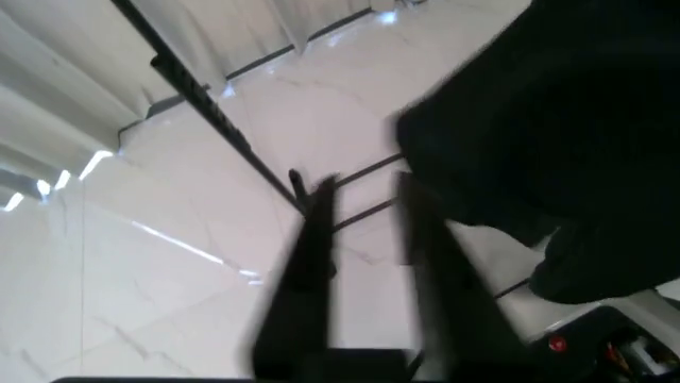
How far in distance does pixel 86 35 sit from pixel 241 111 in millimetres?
576

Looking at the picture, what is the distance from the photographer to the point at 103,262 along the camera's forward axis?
1.279 m

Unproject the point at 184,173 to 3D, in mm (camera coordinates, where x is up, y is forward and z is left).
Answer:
(77, 1363, 609)

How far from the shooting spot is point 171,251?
4.033ft

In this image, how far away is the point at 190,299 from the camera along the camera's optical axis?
3.716 ft

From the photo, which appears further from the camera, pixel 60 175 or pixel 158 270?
pixel 60 175

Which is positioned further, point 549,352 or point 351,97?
point 351,97

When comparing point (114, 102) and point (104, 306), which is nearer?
point (104, 306)

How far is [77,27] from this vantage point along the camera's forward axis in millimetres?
1150

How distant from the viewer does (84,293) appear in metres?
1.242

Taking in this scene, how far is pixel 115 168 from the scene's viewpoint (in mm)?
1466

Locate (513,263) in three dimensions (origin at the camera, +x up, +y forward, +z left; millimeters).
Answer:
(-196, 958, -493)

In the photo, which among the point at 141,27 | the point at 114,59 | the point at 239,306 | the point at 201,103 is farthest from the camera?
the point at 114,59

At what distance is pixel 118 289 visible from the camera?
1213 mm

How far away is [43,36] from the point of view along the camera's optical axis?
1.133 metres

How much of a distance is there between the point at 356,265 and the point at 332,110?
0.608 m

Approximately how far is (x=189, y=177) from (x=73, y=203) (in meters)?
0.548

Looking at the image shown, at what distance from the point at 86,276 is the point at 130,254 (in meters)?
0.187

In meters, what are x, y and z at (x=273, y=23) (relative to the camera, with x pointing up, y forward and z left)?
(0.687, 1.388, 0.260)

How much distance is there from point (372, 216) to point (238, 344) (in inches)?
22.22

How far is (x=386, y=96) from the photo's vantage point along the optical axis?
4.231 ft

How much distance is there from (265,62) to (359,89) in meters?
0.467

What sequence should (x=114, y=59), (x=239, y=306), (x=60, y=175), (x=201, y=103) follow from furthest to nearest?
(x=60, y=175) → (x=114, y=59) → (x=239, y=306) → (x=201, y=103)
